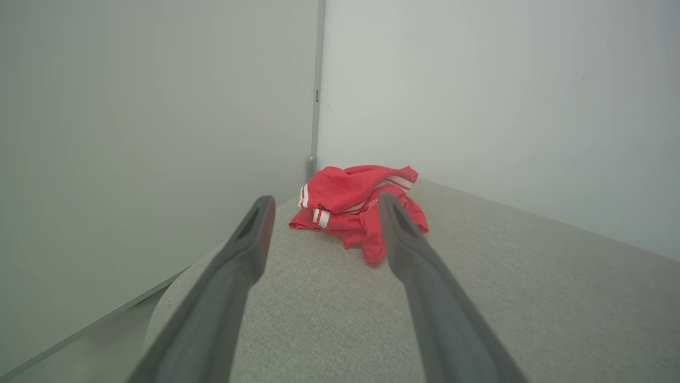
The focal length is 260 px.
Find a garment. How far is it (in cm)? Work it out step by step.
Position in the image: (341, 192)
Opposite edges: (346, 248), (384, 167)
Size in the image = sqrt((384 - 346)**2 + (248 - 167)**2) = 89 px
Physical size ~ 12.1 cm
Distance = focal length * physical size / size in the image = 260 * 12.1 / 89 = 35.3 cm
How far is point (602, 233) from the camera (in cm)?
57.2
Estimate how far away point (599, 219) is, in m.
0.567
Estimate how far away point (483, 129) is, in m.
0.638
